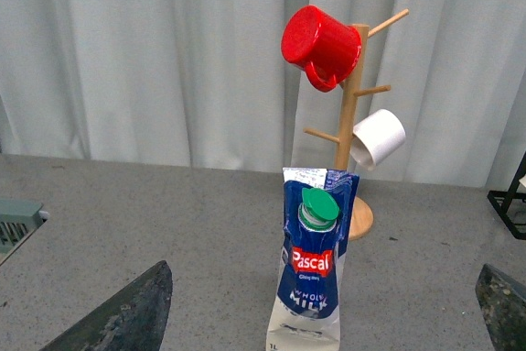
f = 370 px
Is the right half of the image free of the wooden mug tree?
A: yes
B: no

B: no

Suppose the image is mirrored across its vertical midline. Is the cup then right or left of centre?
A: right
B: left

B: left

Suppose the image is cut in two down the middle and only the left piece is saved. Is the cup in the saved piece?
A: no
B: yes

A: no

